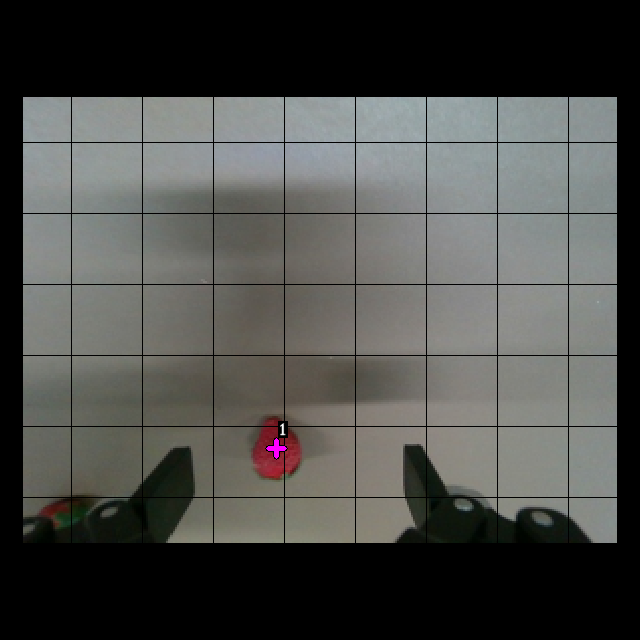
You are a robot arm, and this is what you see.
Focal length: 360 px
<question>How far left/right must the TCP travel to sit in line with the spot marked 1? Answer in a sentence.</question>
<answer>In the left-right direction, the spot marked 1 is displaced from the claw by 1.7cm to the left.</answer>
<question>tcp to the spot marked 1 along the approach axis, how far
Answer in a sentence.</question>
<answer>Along the tool axis, the spot marked 1 sits beyond the tool tip by 5.4cm.</answer>
